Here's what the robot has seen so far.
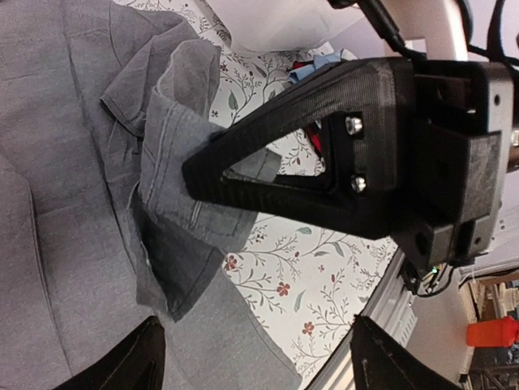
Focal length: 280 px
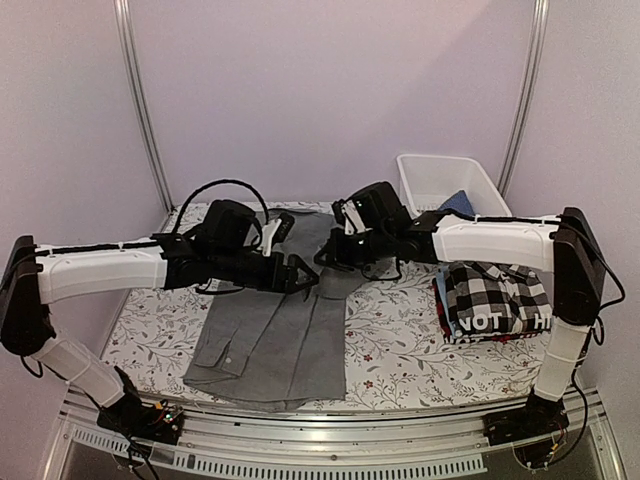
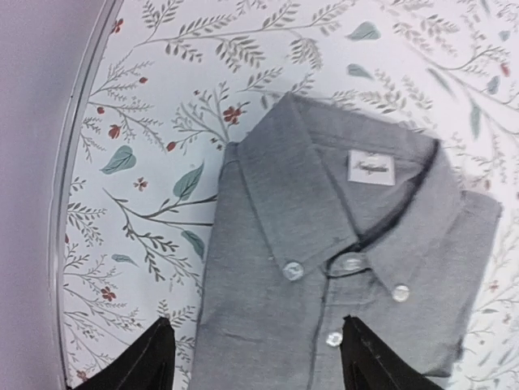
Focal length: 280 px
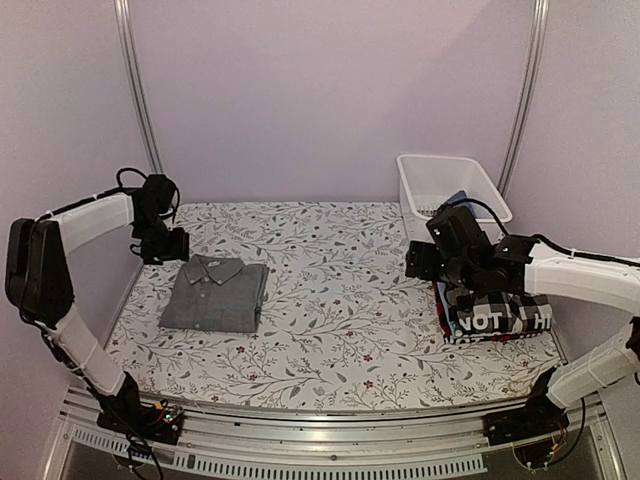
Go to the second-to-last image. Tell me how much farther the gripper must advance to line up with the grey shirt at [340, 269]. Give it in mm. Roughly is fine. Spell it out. seventy-two millimetres
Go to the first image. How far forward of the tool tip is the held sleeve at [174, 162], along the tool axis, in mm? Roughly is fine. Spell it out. thirty-six millimetres
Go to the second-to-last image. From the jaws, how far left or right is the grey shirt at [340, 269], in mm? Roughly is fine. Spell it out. fifty-five millimetres to the right
